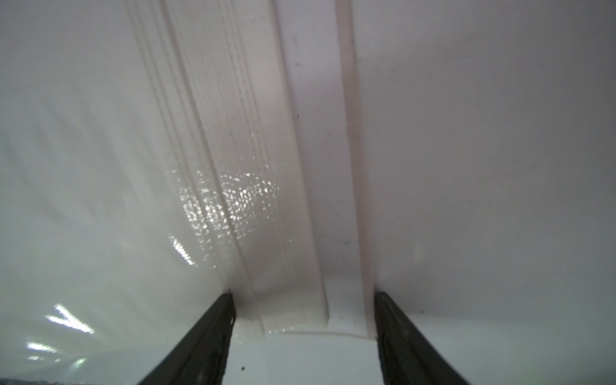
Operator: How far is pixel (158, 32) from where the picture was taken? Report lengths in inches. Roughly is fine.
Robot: 3 in
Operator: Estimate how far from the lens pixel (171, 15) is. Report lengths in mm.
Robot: 67 mm
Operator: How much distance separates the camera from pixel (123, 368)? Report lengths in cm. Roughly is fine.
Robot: 14 cm
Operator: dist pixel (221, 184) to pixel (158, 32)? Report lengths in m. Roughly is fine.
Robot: 0.05 m
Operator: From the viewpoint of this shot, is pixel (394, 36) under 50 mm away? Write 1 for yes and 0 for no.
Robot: 0
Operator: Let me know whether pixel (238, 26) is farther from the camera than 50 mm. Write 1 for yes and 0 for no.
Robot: 1
